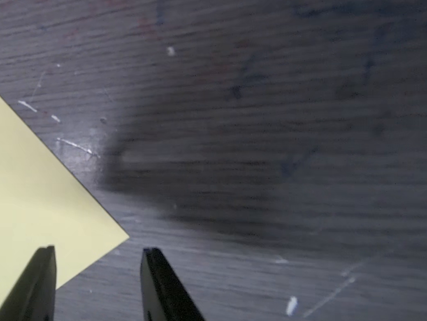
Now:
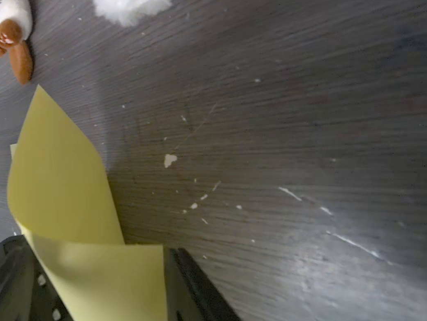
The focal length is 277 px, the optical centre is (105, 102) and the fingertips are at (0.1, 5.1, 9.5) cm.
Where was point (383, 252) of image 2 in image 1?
[94, 148]
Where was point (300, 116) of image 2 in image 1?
[29, 17]
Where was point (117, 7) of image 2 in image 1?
out of view
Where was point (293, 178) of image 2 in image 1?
[29, 89]
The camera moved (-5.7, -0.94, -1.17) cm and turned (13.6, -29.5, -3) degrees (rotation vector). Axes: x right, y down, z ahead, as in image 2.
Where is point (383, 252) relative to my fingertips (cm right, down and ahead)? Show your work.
Same point in image 1: (94, 148)
Lens distortion: small
Without the rotation = (94, 148) rotated by (-13.6, 29.5, 3) degrees = (248, 236)
Parallax in x = 248 - 383 = -135 px
Pixels from centre = 248 - 105 = 143 px
Depth = (focal length × move right - pixels from centre × move ahead) / parallax = (277 × (-5.7) - 143 × (-1.17)) / (-135) = (-1578.9 - (-167.31)) / (-135) = -1411.59 / (-135) = 10.5 cm
Right of the camera ≈ 10.6 cm
Down from the camera ≈ 5.4 cm
Offset = (right, down, depth) - fingertips = (10.6, 5.4, 10.5) - (0.1, 5.1, 9.5) = (10.5, 0.3, 1.0) cm
Between the fingers? no
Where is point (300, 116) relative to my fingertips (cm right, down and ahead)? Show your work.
Same point in image 1: (29, 17)
Lens distortion: small
Without the rotation = (29, 17) rotated by (-13.6, 29.5, 3) degrees = (178, 87)
Parallax in x = 178 - 300 = -122 px
Pixels from centre = 178 - 105 = 73 px
Depth = (focal length × move right - pixels from centre × move ahead) / parallax = (277 × (-5.7) - 73 × (-1.17)) / (-122) = (-1578.9 - (-85.41)) / (-122) = -1493.49 / (-122) = 12.2 cm
Right of the camera = (x - centre x) × depth / focal length = (300 - 105) × 12.2 / 277 = 8.6 cm
Down from the camera = (y - centre y) × depth / focal length = (116 - 102) × 12.2 / 277 = 0.6 cm
Offset = (right, down, depth) - fingertips = (8.6, 0.6, 12.2) - (0.1, 5.1, 9.5) = (8.5, -4.5, 2.7) cm
Between the fingers? no
